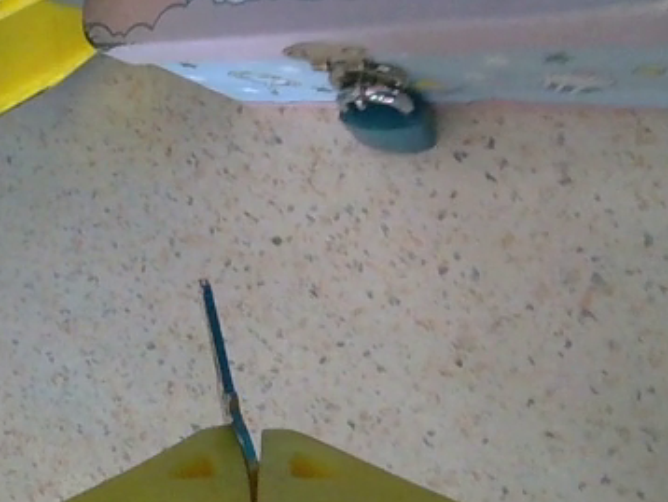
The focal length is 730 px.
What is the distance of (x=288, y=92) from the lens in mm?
231

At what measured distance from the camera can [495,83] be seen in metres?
0.184

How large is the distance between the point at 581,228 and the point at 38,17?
0.222m

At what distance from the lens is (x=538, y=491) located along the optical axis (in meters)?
0.204

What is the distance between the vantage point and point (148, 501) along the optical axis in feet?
0.240

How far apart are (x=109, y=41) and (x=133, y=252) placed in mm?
111

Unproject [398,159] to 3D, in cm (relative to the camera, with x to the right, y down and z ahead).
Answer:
(2.0, -2.9, 23.6)

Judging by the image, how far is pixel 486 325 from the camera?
216mm

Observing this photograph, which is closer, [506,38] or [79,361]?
[506,38]

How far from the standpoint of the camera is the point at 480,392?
0.215 meters

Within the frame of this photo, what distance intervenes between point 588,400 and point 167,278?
15.8 centimetres

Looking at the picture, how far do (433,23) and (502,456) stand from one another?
0.399 ft

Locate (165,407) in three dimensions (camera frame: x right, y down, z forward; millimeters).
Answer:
(-64, 59, 277)

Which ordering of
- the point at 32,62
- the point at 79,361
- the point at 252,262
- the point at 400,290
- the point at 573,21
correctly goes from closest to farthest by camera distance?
the point at 573,21 < the point at 400,290 < the point at 252,262 < the point at 32,62 < the point at 79,361

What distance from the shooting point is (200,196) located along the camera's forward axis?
0.917 feet

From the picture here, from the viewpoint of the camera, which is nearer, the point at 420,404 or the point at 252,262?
the point at 420,404

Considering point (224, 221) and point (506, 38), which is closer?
point (506, 38)

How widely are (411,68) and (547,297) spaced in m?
0.075

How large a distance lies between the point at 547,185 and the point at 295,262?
0.087 metres

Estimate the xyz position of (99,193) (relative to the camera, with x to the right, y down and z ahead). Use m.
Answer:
(-0.103, -0.025, 0.312)

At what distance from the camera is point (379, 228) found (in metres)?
0.237

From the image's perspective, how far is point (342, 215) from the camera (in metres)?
0.245

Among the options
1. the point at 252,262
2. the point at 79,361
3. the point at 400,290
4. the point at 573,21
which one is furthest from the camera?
the point at 79,361
